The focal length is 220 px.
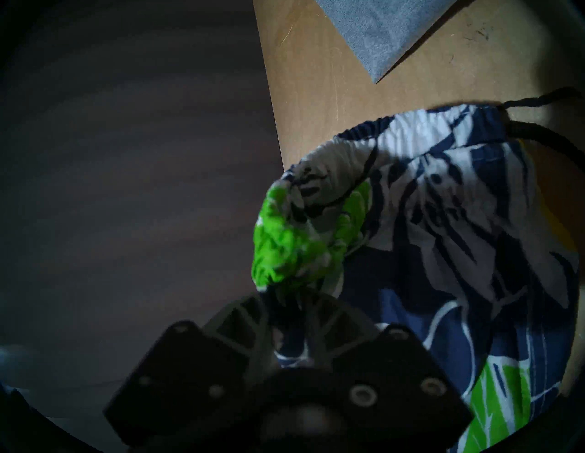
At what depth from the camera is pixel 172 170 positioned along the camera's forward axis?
0.71m

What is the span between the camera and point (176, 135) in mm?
701

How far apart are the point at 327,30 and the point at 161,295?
2.804 feet

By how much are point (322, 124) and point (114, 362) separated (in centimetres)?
103.3

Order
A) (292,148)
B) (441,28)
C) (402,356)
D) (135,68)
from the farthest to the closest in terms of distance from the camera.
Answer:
(135,68)
(292,148)
(441,28)
(402,356)

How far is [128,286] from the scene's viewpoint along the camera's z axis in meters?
0.69

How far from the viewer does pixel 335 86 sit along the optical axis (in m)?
0.20

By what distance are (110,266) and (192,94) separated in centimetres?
64.4

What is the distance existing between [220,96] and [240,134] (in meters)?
0.15

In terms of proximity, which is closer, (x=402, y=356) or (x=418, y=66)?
(x=402, y=356)

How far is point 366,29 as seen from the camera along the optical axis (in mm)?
135

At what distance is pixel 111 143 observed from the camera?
0.62 m

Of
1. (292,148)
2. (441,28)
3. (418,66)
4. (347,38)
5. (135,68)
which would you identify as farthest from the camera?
(135,68)

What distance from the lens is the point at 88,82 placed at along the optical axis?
0.56 meters

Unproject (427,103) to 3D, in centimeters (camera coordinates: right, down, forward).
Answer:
(8.9, -7.8, 12.9)

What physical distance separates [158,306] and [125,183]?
1.428ft

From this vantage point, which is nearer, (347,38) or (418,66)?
(418,66)

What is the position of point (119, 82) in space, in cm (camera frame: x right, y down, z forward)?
(-55.5, -46.4, 60.4)

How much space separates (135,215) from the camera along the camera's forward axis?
0.68 meters

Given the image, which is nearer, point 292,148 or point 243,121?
point 292,148

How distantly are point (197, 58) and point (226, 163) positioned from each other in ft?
1.27

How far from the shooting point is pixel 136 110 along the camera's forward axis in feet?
2.11

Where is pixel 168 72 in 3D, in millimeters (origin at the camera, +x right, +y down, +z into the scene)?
(-409, -517, 663)
